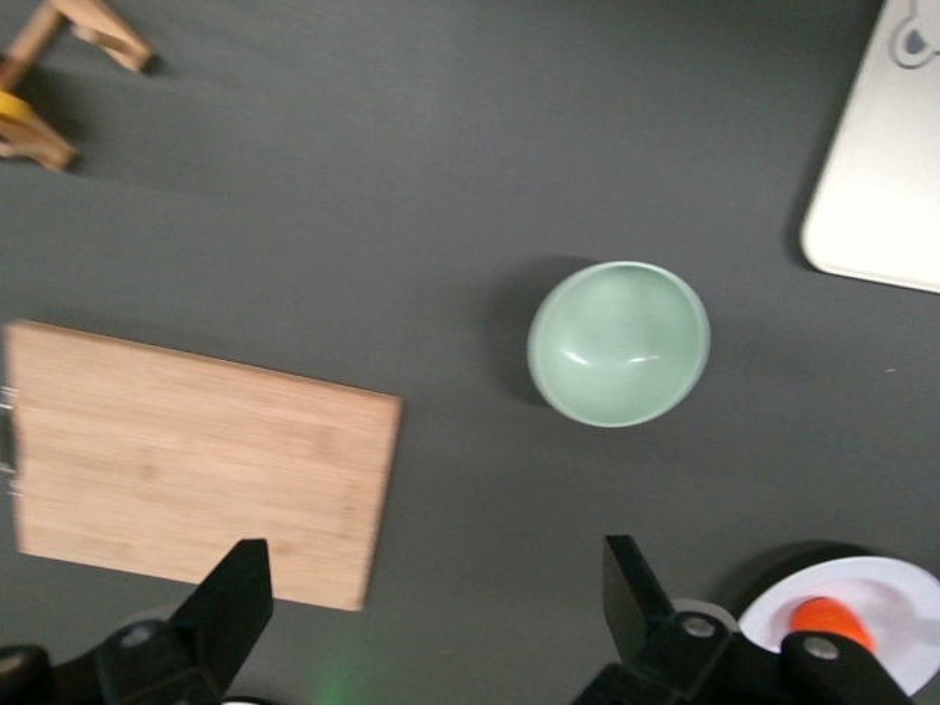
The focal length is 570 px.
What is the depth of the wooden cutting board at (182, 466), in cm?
51.5
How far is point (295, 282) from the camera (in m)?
0.475
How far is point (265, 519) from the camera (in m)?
0.538
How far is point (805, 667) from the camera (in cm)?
9.2
